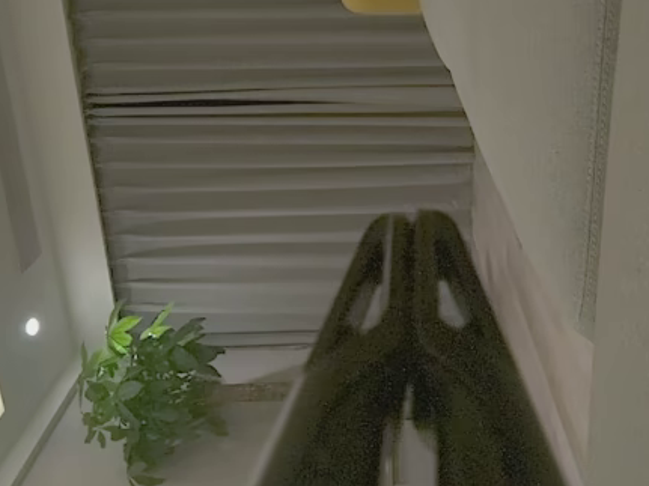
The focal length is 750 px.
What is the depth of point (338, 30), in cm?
366.4
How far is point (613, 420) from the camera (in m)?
0.396
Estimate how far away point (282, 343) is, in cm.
425.2
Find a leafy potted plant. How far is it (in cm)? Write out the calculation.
Position in the image: (152, 378)
Edges: (89, 438), (211, 345)
Apparent size = √((211 − 89)² + (438 − 345)²) = 153 px
Actual size ≈ 67.1 cm
Distance from the camera = focal length × actual size / apparent size = 750 × 67.1 / 153 = 328.9 cm
